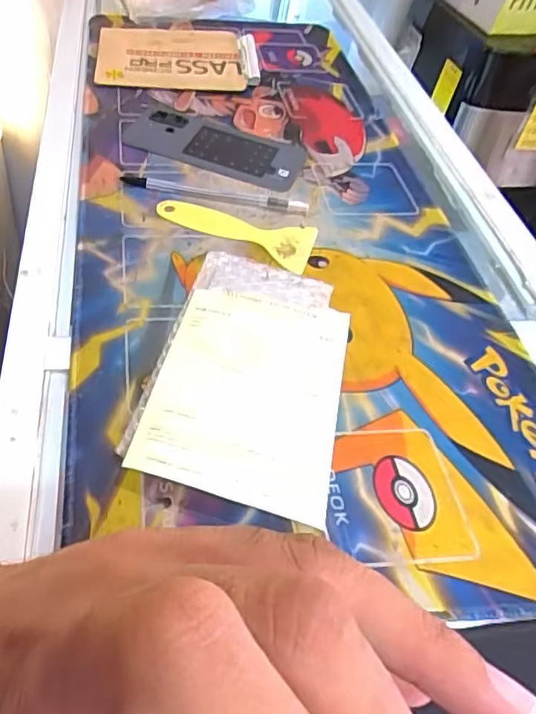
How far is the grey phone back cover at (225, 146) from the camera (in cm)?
53.5
